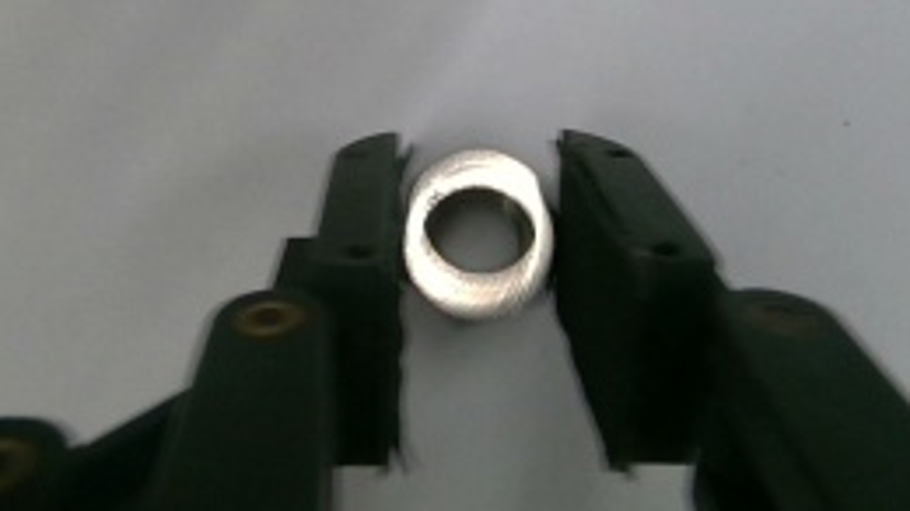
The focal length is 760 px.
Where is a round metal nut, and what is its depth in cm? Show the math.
Position in the image: (477, 295)
Opposite edges: (477, 152), (477, 316)
Size in pixels = 316 - 152 = 164 px
True size ≈ 2.0 cm
Depth = focal length * true size / size in pixels = 760 * 2.0 / 164 = 9.3 cm
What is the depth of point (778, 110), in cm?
12.0
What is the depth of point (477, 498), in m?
0.11
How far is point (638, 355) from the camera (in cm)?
7.1
